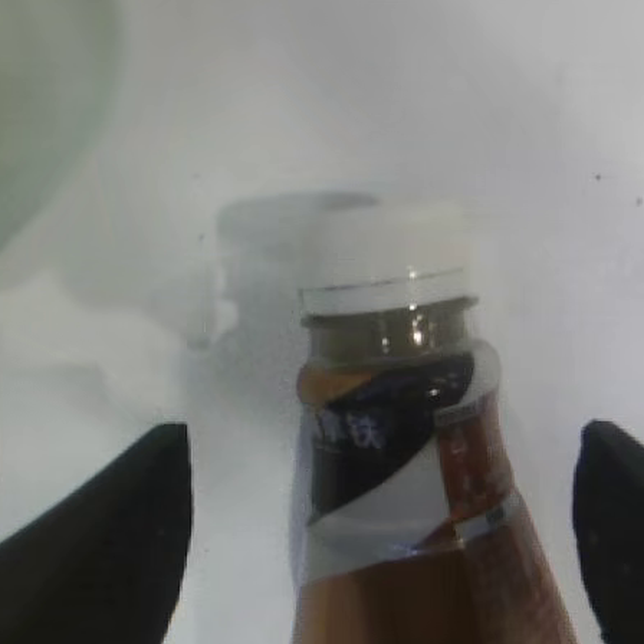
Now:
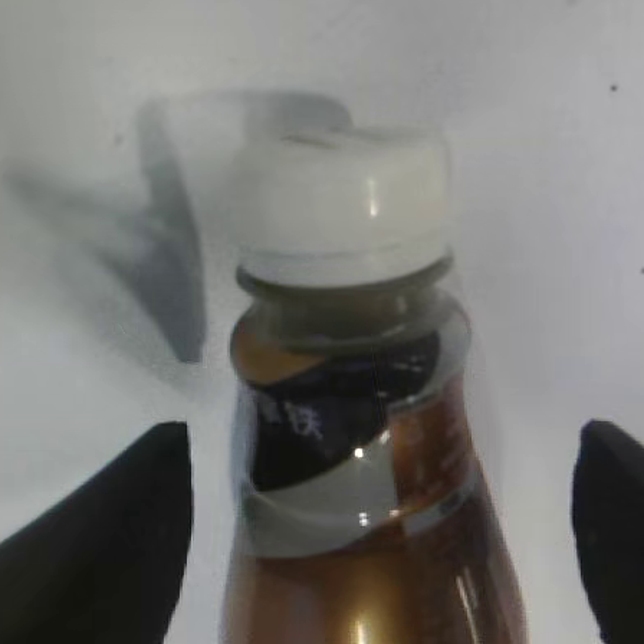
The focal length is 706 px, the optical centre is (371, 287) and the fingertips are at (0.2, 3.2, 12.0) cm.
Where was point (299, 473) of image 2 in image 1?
[362, 486]
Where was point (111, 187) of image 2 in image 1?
[193, 273]
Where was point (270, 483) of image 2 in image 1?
[337, 501]
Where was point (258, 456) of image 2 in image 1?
[322, 482]
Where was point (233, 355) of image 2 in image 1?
[300, 390]
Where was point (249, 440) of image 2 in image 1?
[312, 473]
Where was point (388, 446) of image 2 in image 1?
[437, 452]
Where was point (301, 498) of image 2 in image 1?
[365, 509]
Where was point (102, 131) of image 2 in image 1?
[189, 230]
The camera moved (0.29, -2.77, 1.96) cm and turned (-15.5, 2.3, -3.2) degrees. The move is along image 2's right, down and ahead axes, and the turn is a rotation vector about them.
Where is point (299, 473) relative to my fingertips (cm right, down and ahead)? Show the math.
Match in image 1: (362, 486)
Lens distortion: small
With the camera's turn undone = (362, 486) rotated by (15.5, -2.3, 3.2) degrees = (329, 289)
Disparity in y = 289 − 473 = -184 px
Pixels from centre = 289 − 287 = 2 px
Depth = (focal length × move down − pixels from centre × move ahead) / disparity = (706 × (-2.77) − 2 × 1.96) / (-184) = (-1955.62 − 3.92) / (-184) = -1959.54 / (-184) = 10.6 cm
Right of the camera = (x − centre x) × depth / focal length = (299 − 371) × 10.6 / 706 = -1.1 cm
Down from the camera = (y − centre y) × depth / focal length = (473 − 287) × 10.6 / 706 = 2.8 cm
From the fingertips = (right, down, depth) − fingertips = (-1.1, 2.8, 10.6) − (0.2, 3.2, 12.0) = (-1.3, -0.4, -1.4) cm
Between the fingers? yes
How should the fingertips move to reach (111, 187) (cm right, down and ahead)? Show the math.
Match in image 1: (193, 273)
Lens distortion: small
With the camera's turn undone = (193, 273) rotated by (15.5, -2.3, 3.2) degrees = (160, 63)
Disparity in y = 63 − 187 = -124 px
Pixels from centre = 63 − 287 = -224 px
Depth = (focal length × move down − pixels from centre × move ahead) / disparity = (706 × (-2.77) − (-224) × 1.96) / (-124) = (-1955.62 − (-439.04)) / (-124) = -1516.58 / (-124) = 12.2 cm
Right of the camera = (x − centre x) × depth / focal length = (111 − 371) × 12.2 / 706 = -4.5 cm
Down from the camera = (y − centre y) × depth / focal length = (187 − 287) × 12.2 / 706 = -1.7 cm
From the fingertips = (right, down, depth) − fingertips = (-4.5, -1.7, 12.2) − (0.2, 3.2, 12.0) = (-4.7, -4.9, 0.2) cm
Between the fingers? no
